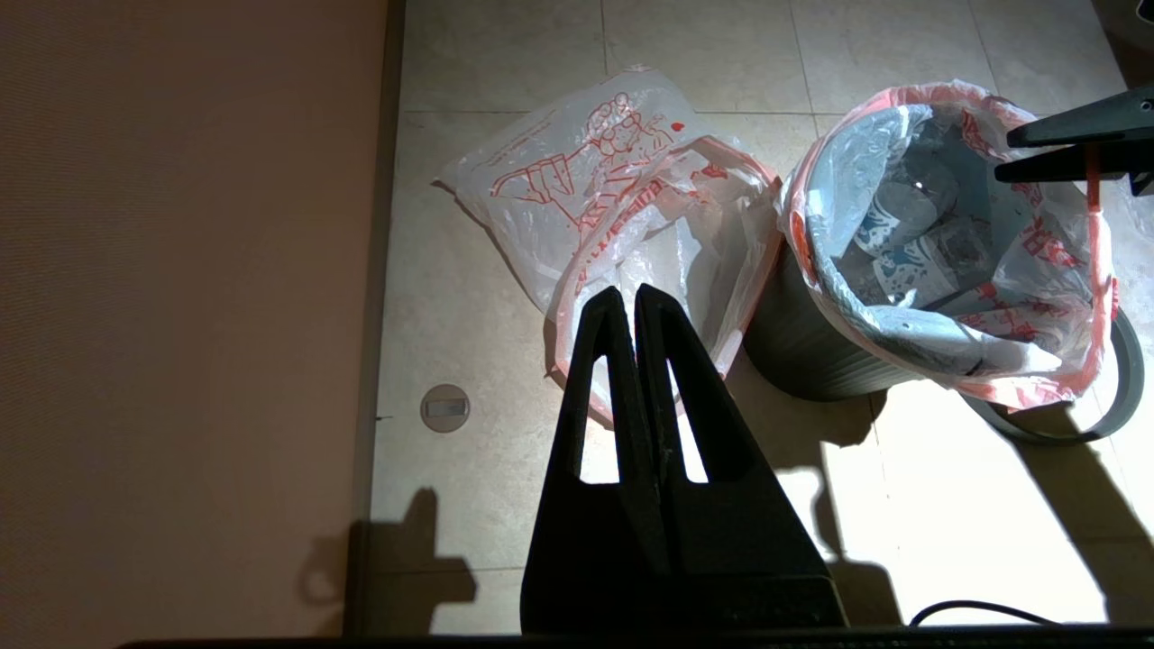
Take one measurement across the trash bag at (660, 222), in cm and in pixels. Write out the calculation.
Real size: about 32.6 cm
Edges: (533, 300), (758, 164)
Size in pixels = sqrt((758 - 533)^2 + (300 - 164)^2) = 263 px
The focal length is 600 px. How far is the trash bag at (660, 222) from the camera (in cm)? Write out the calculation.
Depth = focal length * real size / size in pixels = 600 * 32.6 / 263 = 74.4 cm
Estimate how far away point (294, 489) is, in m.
0.511
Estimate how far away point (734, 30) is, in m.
1.062
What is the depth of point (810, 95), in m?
1.013
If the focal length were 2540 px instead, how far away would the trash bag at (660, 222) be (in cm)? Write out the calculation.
Depth = focal length * real size / size in pixels = 2540 * 32.6 / 263 = 314.8 cm
